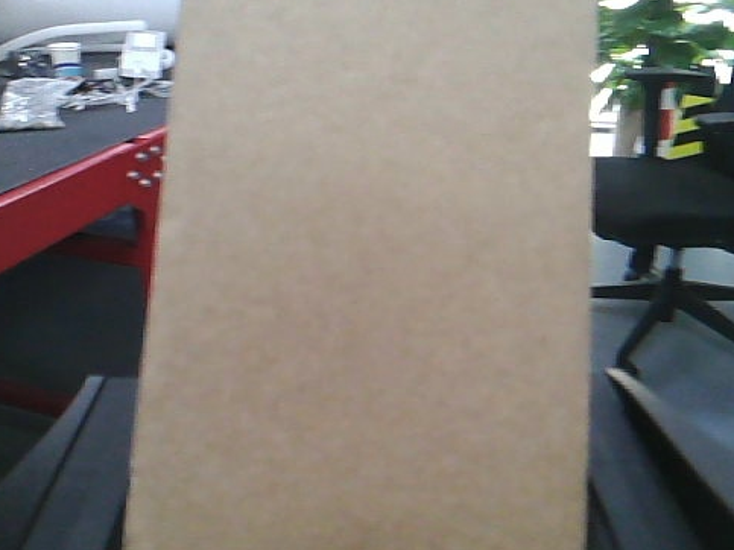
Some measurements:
Looking at this photo, what's the depth of the cardboard box @ (x=360, y=245) (cm)? Answer in JSON. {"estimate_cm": 8.1}
Say how far the cardboard box @ (x=360, y=245) is from the spot at pixel (x=370, y=382). Measure in cm. Answer in JSON. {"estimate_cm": 1.5}
Are the camera and the spot at pixel (x=234, y=46) separated by more than 15 cm? Answer in JSON. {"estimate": false}
